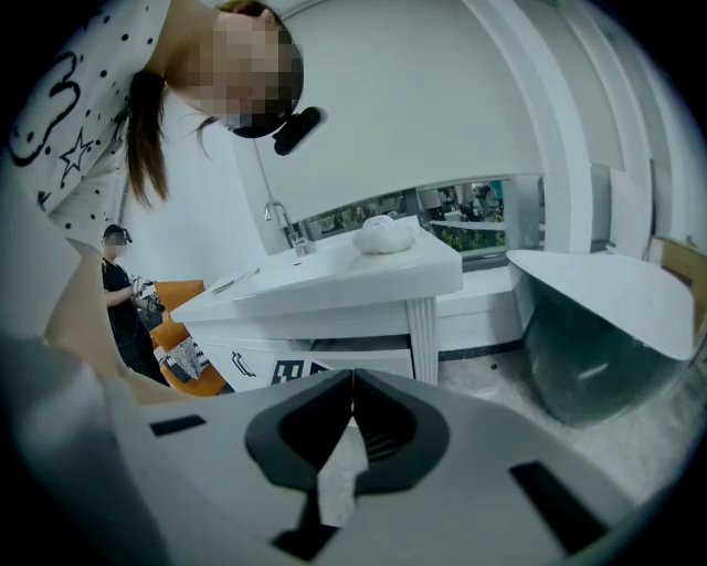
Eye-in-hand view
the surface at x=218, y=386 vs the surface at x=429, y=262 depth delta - 61.2cm
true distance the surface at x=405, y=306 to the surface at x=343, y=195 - 74.3cm
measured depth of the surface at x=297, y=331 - 35.3cm
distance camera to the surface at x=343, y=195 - 79.9cm
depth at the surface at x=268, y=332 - 38.2cm
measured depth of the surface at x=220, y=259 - 94.8cm
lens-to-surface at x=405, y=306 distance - 26.7cm
